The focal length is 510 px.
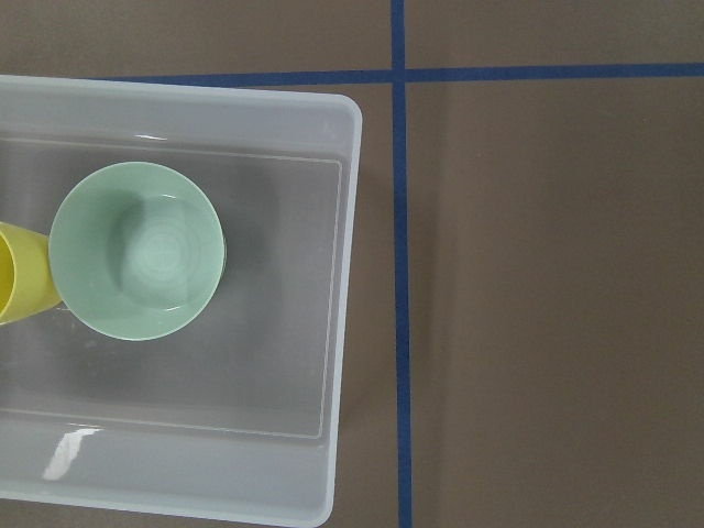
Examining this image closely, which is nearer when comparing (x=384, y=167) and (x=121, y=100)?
(x=121, y=100)

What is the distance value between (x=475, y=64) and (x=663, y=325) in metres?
0.237

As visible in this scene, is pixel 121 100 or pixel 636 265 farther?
pixel 636 265

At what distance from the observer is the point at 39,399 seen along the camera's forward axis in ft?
1.277

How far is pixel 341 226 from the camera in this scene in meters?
0.381

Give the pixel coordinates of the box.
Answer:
[340,275]

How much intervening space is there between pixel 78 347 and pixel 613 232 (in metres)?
0.410

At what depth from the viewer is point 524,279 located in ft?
1.239

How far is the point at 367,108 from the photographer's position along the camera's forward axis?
0.383 m

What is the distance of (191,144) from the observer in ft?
1.262

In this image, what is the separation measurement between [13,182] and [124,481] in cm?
24.2

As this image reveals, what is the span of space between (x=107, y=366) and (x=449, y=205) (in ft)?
0.937

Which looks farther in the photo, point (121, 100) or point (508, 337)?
point (508, 337)

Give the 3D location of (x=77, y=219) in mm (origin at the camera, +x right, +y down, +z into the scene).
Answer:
(-194, -34, 360)

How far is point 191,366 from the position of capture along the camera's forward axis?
38.6cm

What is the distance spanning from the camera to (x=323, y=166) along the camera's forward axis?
382mm

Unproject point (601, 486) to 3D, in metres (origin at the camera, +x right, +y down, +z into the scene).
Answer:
(0.182, 0.161, 0.375)

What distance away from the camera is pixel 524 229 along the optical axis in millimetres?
378
